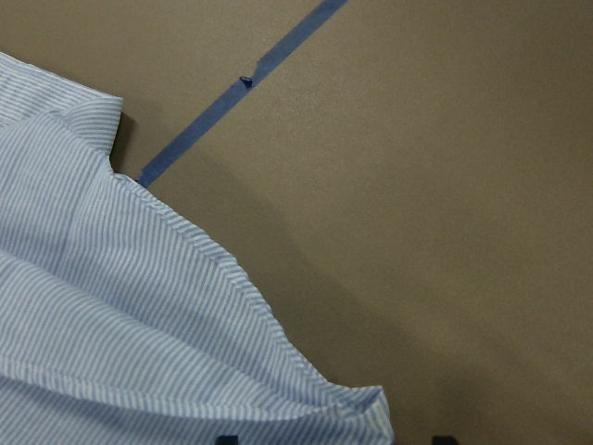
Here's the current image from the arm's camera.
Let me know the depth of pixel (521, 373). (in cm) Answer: 15.3cm or so.
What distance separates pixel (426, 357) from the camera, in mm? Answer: The camera is 160mm from pixel (426, 357).
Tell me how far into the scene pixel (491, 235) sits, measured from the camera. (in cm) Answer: About 16.8cm.
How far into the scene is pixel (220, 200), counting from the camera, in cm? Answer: Close to 19.3cm.
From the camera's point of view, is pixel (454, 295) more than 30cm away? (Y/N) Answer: N
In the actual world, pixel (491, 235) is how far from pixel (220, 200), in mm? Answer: I'd say 115mm.
